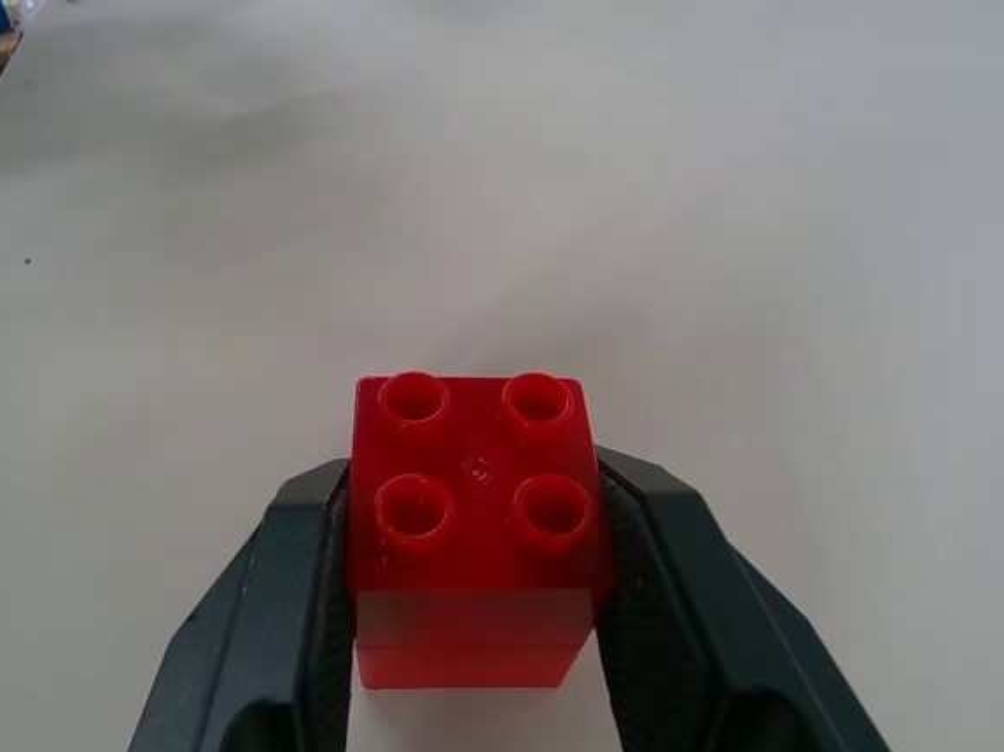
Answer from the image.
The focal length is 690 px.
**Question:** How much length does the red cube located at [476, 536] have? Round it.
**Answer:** Approx. 4 cm.

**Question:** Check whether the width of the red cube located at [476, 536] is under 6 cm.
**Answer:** Yes.

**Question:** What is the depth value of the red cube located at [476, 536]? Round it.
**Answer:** Approx. 8 cm.

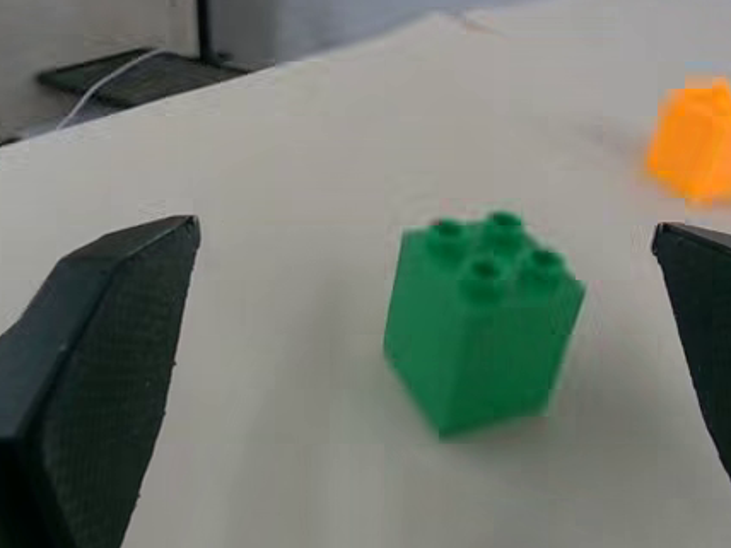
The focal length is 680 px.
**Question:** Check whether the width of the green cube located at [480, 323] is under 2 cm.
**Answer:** No.

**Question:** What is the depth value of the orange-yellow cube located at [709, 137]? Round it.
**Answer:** Approx. 25 cm.

